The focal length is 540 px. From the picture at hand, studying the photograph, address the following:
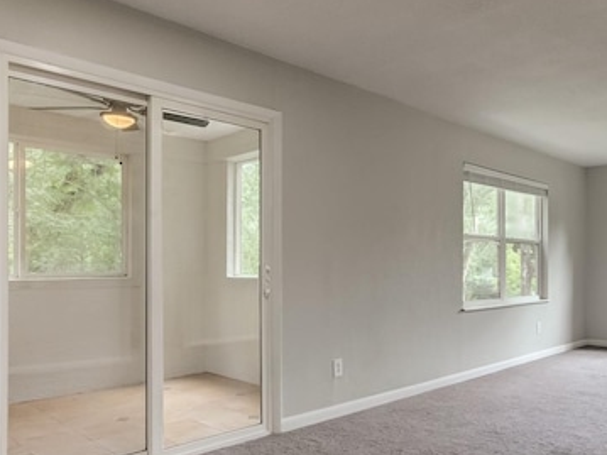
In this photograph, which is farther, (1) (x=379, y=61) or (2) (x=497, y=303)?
(2) (x=497, y=303)

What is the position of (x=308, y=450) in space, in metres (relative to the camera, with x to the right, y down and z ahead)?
(0.04, 1.34, 3.22)

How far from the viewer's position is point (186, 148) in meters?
3.55

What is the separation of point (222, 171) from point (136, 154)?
621 mm

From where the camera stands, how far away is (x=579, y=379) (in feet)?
16.0

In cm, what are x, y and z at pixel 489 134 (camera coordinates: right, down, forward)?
(194, -96, 550)

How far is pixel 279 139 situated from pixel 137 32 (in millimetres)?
1052

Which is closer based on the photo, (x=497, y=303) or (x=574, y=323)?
(x=497, y=303)

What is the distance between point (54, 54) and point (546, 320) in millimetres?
5678

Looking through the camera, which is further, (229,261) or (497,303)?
(497,303)

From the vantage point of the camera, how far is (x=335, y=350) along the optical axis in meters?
3.96

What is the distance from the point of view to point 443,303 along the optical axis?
15.9 ft

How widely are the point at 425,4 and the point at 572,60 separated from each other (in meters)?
1.30

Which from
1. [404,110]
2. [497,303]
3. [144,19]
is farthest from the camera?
[497,303]

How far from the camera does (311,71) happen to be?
155 inches

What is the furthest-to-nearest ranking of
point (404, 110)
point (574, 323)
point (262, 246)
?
point (574, 323)
point (404, 110)
point (262, 246)

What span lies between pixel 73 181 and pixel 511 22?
2.61 m

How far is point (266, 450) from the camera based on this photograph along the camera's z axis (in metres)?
3.26

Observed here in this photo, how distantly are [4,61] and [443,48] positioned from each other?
2379 mm

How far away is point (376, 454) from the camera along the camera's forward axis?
122 inches

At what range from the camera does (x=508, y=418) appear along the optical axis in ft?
12.2

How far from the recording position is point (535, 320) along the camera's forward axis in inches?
237

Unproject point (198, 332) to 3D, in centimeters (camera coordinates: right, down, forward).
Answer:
(-68, 70, 370)
